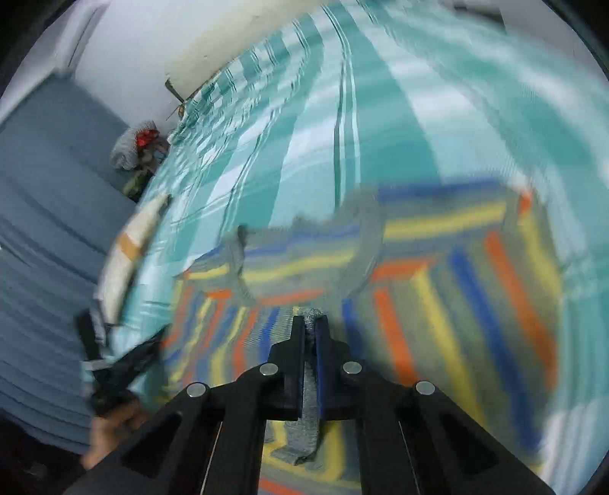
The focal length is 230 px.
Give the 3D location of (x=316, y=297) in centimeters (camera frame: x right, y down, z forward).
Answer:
(0.6, 2.3, 16.3)

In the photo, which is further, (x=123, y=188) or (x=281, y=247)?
(x=123, y=188)

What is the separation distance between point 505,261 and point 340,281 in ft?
0.360

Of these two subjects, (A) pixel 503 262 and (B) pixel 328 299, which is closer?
(A) pixel 503 262

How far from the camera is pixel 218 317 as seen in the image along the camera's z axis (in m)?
0.212

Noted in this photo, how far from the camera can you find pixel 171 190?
2.144 feet

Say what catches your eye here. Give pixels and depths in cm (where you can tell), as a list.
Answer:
- blue curtain (45,228)
- garment (437,274): 12.3 cm

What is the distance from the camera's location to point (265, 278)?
0.201 metres

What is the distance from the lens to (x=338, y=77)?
0.382 metres

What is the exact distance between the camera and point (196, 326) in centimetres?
22.7

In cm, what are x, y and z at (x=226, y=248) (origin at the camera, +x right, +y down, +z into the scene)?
(-9.2, -1.8, 25.6)

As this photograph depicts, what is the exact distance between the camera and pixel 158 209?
0.549 metres

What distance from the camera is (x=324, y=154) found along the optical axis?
241 mm

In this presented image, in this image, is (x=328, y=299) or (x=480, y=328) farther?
(x=328, y=299)

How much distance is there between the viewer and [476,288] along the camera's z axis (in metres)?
0.106

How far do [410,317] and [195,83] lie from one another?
5.886 feet

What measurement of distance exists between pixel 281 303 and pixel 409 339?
0.099 m

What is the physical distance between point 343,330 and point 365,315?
0.056 feet
